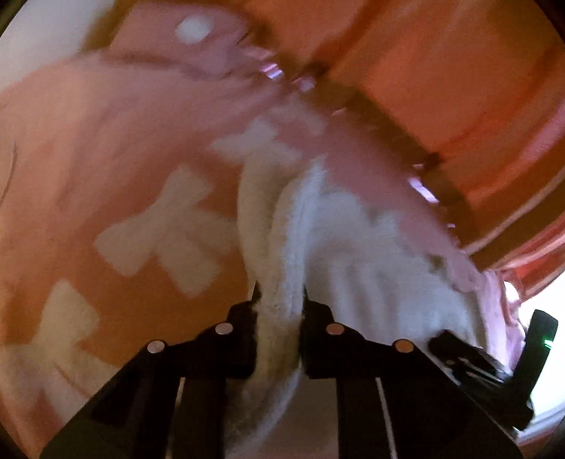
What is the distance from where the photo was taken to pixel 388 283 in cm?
25.2

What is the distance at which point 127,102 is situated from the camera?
210mm

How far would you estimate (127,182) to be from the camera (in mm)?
170

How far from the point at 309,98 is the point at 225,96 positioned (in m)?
0.203

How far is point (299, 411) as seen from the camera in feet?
0.461

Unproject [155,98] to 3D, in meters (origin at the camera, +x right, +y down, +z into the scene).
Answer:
(-0.169, -0.176, 0.234)

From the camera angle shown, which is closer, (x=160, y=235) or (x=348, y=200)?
(x=160, y=235)

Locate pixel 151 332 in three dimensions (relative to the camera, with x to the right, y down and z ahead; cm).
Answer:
(-9.2, 7.3, 13.0)

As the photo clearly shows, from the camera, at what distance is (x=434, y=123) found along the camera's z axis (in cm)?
34.9

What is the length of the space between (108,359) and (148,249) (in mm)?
94

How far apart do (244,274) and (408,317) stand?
8.32 inches

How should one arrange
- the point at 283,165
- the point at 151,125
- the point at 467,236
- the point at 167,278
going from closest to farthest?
the point at 167,278, the point at 151,125, the point at 283,165, the point at 467,236

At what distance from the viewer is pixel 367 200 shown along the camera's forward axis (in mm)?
330

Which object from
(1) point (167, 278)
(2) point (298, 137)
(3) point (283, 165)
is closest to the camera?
(1) point (167, 278)

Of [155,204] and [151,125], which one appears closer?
[155,204]

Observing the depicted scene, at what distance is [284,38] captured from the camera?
0.962ft

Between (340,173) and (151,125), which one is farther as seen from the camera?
(340,173)

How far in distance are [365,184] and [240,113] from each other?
22.6 centimetres

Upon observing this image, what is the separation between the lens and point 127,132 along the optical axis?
19.2cm

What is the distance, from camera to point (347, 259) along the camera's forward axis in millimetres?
241

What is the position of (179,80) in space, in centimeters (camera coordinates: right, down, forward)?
(-16.0, -23.4, 27.4)

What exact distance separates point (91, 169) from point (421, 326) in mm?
421

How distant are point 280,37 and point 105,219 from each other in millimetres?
387
